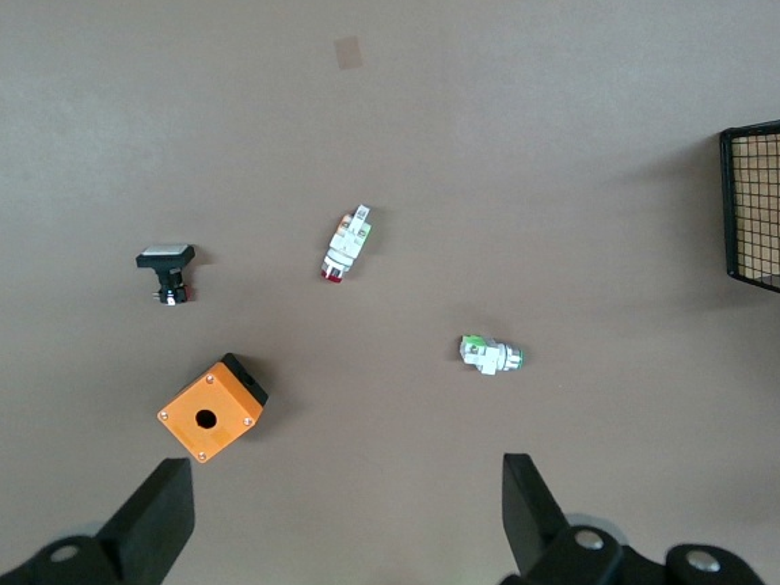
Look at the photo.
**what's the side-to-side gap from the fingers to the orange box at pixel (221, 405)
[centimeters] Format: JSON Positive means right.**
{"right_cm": -15.4}

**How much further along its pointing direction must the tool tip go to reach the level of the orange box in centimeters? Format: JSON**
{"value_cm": 35.7}

